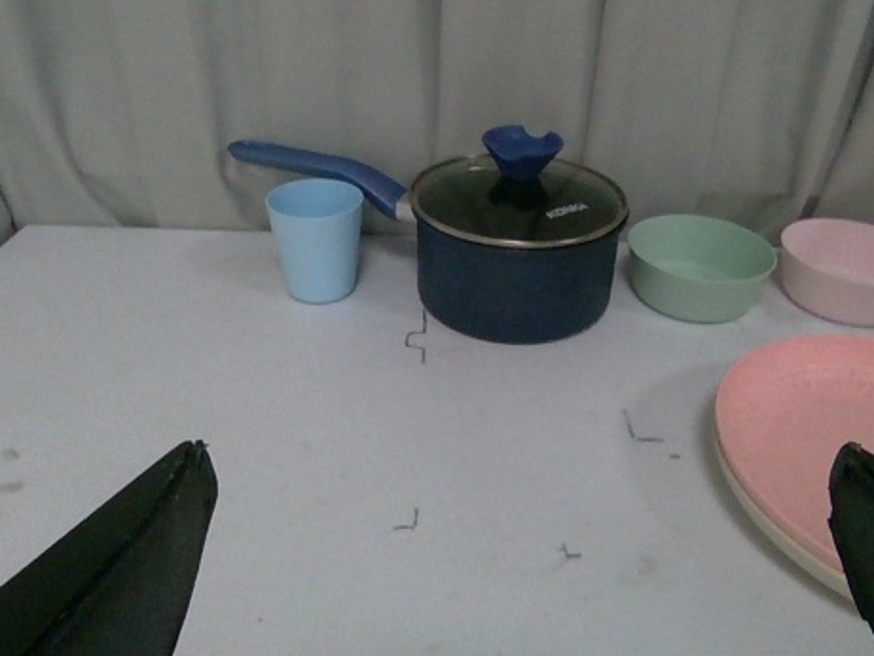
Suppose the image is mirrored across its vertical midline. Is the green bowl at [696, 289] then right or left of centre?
Left.

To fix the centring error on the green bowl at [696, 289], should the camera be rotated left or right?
Right.

